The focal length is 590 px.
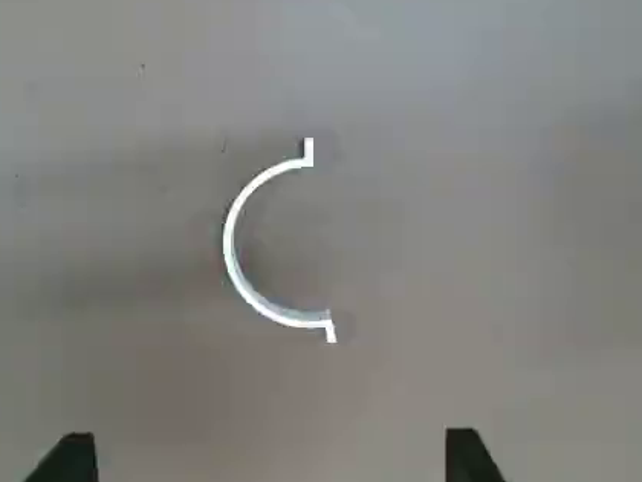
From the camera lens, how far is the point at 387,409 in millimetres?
582

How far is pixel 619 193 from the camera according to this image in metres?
0.531

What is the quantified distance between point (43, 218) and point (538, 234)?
0.450 meters

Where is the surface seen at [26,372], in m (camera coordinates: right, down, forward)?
(-0.285, 0.128, 0.569)

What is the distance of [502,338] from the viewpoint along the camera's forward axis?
1.858ft

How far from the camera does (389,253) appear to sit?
0.544 meters

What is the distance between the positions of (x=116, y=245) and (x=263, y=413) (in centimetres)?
21.6

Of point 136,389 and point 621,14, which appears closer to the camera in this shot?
point 621,14

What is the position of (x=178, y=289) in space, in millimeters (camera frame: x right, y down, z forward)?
(-133, 45, 551)

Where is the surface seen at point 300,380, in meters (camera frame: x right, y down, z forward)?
(-0.020, 0.134, 0.576)

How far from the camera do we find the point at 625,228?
54.0 cm

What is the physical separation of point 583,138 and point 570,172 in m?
0.031

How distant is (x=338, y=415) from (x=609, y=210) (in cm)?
31.7

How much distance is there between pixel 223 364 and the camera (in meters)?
0.570

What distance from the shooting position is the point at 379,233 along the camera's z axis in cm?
54.0

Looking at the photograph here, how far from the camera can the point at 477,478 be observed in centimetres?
11.5

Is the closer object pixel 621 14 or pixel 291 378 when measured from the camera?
pixel 621 14

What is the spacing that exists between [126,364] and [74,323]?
63 mm

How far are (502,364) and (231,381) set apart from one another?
26.1cm

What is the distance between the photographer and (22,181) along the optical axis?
1.711 feet
